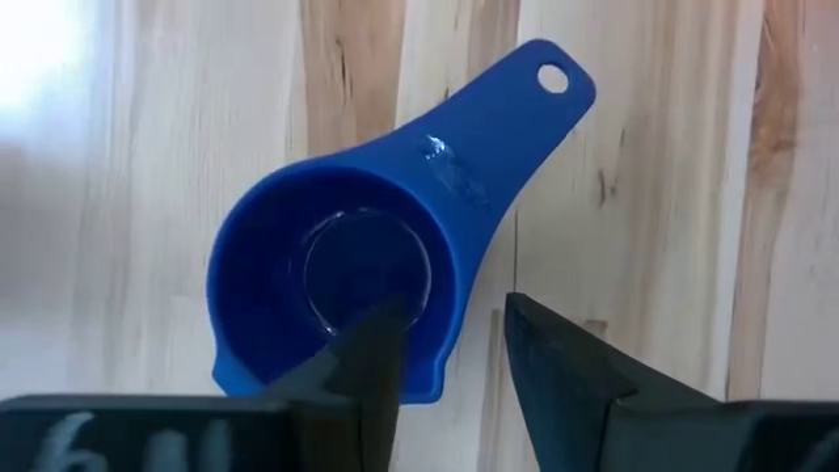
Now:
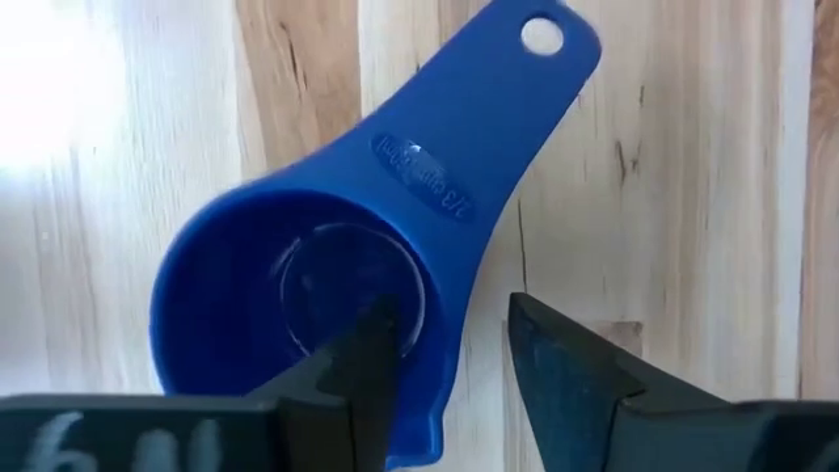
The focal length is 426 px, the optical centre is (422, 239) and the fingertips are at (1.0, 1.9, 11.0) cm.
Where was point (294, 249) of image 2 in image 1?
[324, 226]
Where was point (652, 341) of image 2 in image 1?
[614, 338]
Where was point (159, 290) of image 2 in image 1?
[218, 246]
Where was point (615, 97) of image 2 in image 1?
[601, 136]
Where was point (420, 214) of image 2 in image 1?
[447, 199]
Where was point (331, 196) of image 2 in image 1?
[375, 177]
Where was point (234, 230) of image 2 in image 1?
[289, 197]
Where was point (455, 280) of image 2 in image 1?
[469, 256]
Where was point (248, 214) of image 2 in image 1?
[305, 185]
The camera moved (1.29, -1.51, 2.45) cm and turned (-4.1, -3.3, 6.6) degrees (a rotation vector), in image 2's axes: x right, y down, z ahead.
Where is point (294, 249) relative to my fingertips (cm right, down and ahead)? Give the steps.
In image 1: (324, 226)
Lens distortion: small
Without the rotation = (324, 226) rotated by (4.1, 3.3, -6.6) degrees = (347, 206)
Shift in x = 347 - 294 = 53 px
Pixels from centre = 347 - 422 = -75 px
Depth = (focal length * move right - pixels from centre * move ahead) / shift = (426 * 1.29 - (-75) * 2.45) / 53 = (549.54 - (-183.75)) / 53 = 733.29 / 53 = 13.8 cm
Right of the camera = (x - centre x) * depth / focal length = (294 - 422) * 13.8 / 426 = -4.1 cm
Down from the camera = (y - centre y) * depth / focal length = (249 - 239) * 13.8 / 426 = 0.3 cm
Offset = (right, down, depth) - fingertips = (-4.1, 0.3, 13.8) - (1.0, 1.9, 11.0) = (-5.1, -1.6, 2.8) cm
Would the fingertips close on that exact spot? no
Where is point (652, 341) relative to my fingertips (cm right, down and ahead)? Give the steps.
In image 1: (614, 338)
Lens distortion: small
Without the rotation = (614, 338) rotated by (4.1, 3.3, -6.6) degrees = (650, 284)
Shift in y = 284 - 341 = -57 px
Pixels from centre = 284 - 239 = 45 px
Depth = (focal length * move down - pixels from centre * move ahead) / shift = (426 * (-1.51) - 45 * 2.45) / (-57) = (-643.26 - 110.25) / (-57) = -753.51 / (-57) = 13.2 cm
Right of the camera = (x - centre x) * depth / focal length = (652 - 422) * 13.2 / 426 = 7.1 cm
Down from the camera = (y - centre y) * depth / focal length = (341 - 239) * 13.2 / 426 = 3.2 cm
Offset = (right, down, depth) - fingertips = (7.1, 3.2, 13.2) - (1.0, 1.9, 11.0) = (6.1, 1.3, 2.2) cm
Would the fingertips close on that exact spot? no
